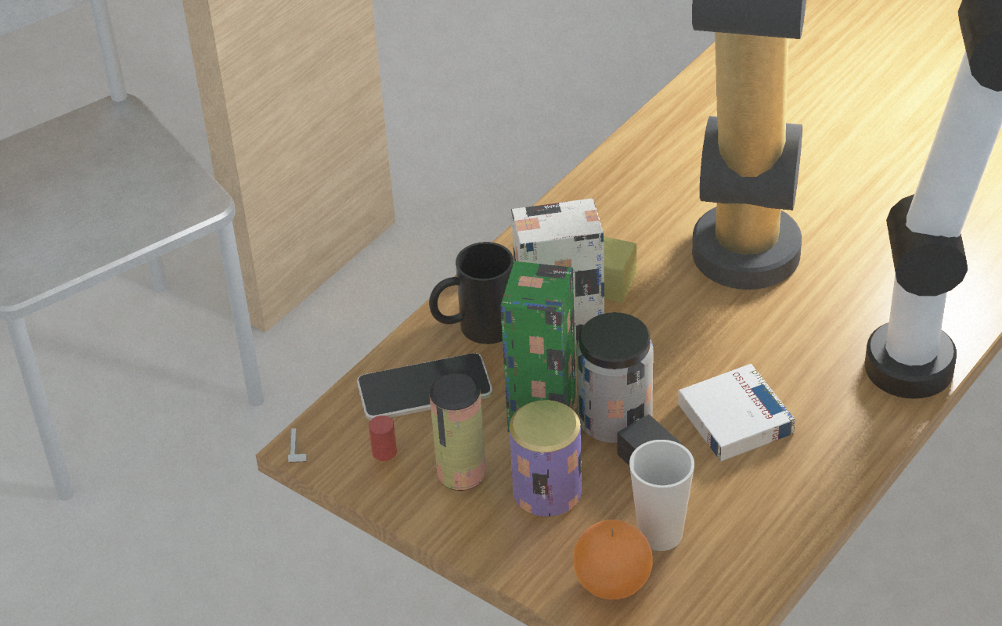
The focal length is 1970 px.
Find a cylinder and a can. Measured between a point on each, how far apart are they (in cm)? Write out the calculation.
Cylinder: at (383, 437), depth ≈ 214.5 cm
Can: at (546, 458), depth ≈ 203.3 cm
Difference in the image plane ≈ 17.5 cm
Depth difference = 214.5 - 203.3 = 11.2 cm
Distance = √(difference in the image plane² + depth difference²) = √(17.5² + 11.2²) = 20.8 cm
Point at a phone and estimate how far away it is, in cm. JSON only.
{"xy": [416, 384], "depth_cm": 224.4}
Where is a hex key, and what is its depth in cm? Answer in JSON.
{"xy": [293, 448], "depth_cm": 217.9}
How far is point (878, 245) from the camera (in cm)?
239.5
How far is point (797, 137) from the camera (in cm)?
224.7
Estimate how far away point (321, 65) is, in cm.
351.1
